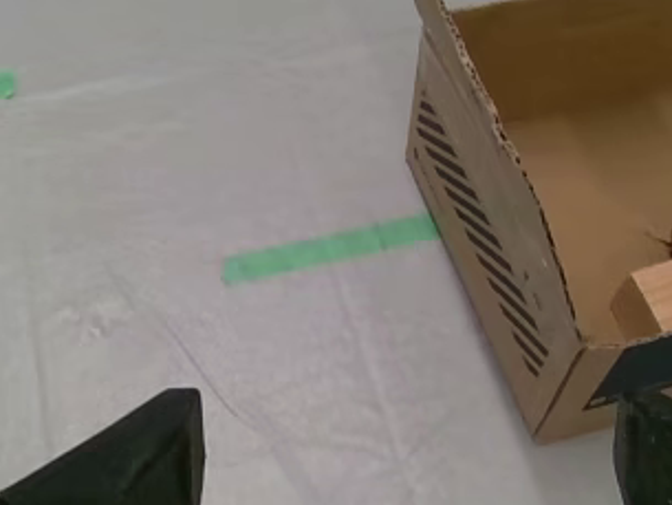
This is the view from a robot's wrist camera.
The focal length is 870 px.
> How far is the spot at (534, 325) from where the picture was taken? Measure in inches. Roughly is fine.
15 inches
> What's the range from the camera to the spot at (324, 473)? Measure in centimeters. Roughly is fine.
42 centimeters
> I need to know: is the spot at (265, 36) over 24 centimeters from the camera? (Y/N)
Y
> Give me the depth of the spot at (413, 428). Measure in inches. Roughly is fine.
17 inches
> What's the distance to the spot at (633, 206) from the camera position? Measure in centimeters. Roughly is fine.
51 centimeters
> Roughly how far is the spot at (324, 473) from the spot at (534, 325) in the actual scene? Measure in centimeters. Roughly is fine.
12 centimeters
